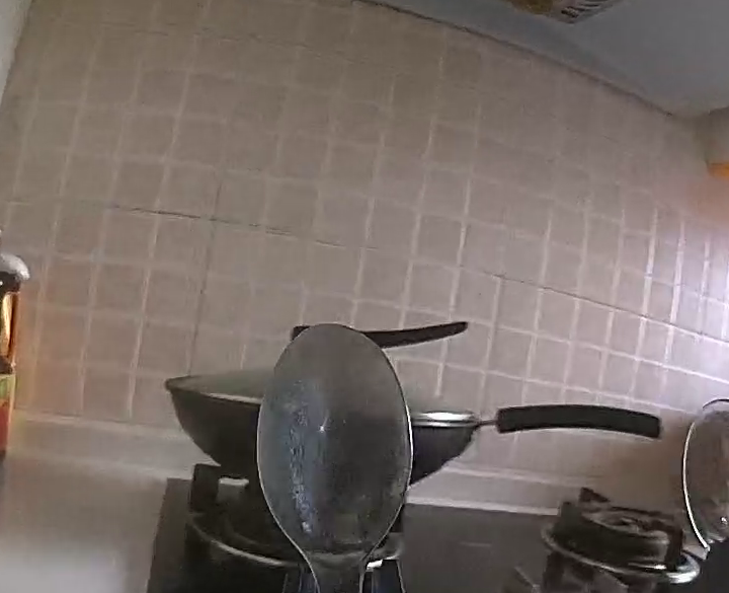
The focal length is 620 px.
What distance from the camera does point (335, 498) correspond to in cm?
12.9

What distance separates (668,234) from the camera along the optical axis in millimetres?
1062

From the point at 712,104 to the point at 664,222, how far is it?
251mm

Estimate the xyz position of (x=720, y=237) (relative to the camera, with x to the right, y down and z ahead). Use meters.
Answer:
(0.703, -0.150, 1.099)

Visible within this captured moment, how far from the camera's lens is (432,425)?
510 millimetres

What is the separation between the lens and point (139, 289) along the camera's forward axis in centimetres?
83.1

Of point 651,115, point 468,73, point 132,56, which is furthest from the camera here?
point 651,115

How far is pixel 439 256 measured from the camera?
0.944 m

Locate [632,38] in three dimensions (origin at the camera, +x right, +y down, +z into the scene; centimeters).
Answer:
(43.3, -44.8, 90.5)

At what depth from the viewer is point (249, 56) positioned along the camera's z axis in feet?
2.904

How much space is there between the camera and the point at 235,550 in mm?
516

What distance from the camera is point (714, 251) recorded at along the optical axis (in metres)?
1.093

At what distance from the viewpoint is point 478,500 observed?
0.920 meters

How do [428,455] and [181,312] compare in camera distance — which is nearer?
[428,455]

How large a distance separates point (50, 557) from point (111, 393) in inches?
15.75

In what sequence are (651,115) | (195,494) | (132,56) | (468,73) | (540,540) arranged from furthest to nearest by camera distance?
(651,115)
(468,73)
(132,56)
(540,540)
(195,494)

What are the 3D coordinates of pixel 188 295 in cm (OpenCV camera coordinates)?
(-24.4, -0.7, 84.9)

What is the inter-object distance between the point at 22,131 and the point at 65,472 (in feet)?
1.633

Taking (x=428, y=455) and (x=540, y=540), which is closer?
(x=428, y=455)

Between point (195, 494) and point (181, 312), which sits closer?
point (195, 494)

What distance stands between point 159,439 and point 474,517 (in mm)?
448

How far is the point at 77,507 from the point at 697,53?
1090 millimetres

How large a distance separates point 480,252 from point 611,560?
49.9 centimetres
